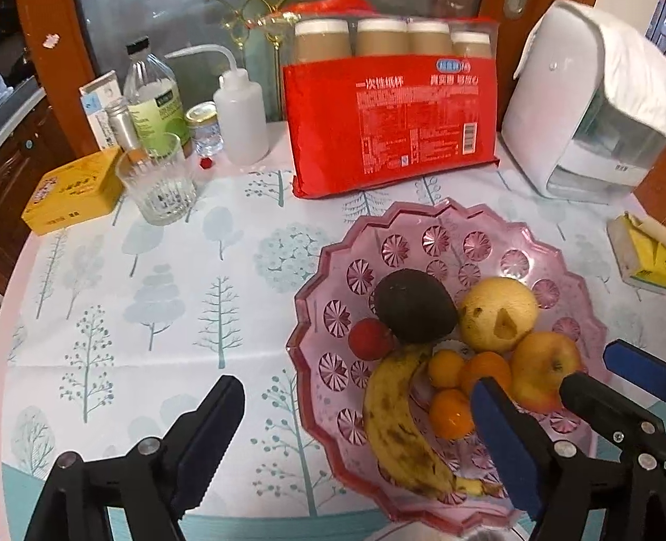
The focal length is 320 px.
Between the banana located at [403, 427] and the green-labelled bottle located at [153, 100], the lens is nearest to the banana.
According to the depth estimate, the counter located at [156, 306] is 30.0 centimetres from the camera.
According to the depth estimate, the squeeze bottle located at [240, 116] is 35.8 centimetres from the camera.
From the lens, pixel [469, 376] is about 21.6 centimetres away.
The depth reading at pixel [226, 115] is 35.2 centimetres.
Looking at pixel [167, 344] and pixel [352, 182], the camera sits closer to pixel [167, 344].
